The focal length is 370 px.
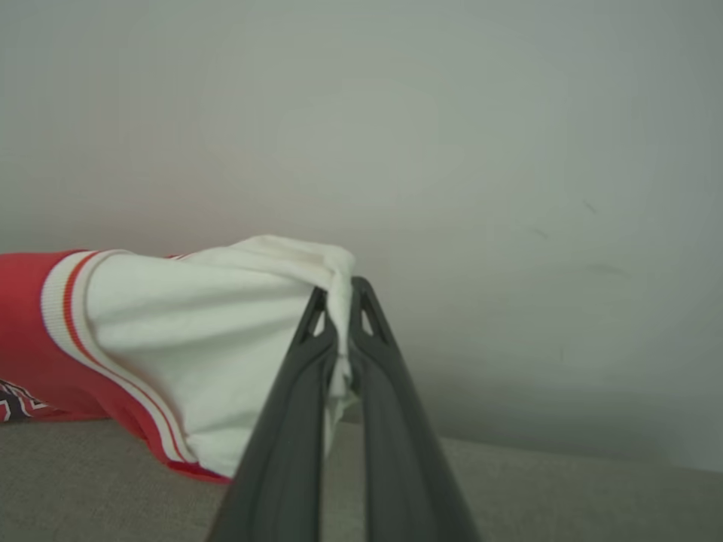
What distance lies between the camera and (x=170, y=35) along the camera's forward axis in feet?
0.70

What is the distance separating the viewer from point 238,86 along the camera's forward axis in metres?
0.23

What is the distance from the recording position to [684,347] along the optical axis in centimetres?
32.5

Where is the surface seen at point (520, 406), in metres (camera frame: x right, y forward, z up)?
(0.167, 0.397, -0.143)

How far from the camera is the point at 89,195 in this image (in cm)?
28.9

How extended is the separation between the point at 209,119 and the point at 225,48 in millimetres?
47

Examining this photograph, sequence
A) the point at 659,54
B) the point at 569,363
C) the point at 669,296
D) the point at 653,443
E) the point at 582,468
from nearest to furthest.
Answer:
the point at 659,54, the point at 582,468, the point at 669,296, the point at 569,363, the point at 653,443

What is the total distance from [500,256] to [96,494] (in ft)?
1.04

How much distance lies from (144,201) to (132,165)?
3.0 cm

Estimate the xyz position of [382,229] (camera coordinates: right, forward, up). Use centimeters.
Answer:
(1.5, 28.4, 3.2)

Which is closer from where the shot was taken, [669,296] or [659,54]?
[659,54]

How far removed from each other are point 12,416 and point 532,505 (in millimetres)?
360

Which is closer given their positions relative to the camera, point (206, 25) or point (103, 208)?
point (206, 25)

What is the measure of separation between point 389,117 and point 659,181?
0.586ft

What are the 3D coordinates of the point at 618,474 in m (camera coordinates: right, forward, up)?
(0.171, 0.248, -0.136)

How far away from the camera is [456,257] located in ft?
0.96

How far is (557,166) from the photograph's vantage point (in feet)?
0.79

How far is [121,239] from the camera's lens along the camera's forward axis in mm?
315

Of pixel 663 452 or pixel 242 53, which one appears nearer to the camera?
pixel 242 53

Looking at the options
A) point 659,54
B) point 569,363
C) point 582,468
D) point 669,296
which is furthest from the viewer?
point 569,363

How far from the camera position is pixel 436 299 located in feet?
1.05

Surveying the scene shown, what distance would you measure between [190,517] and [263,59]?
277 mm

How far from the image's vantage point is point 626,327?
1.040 ft
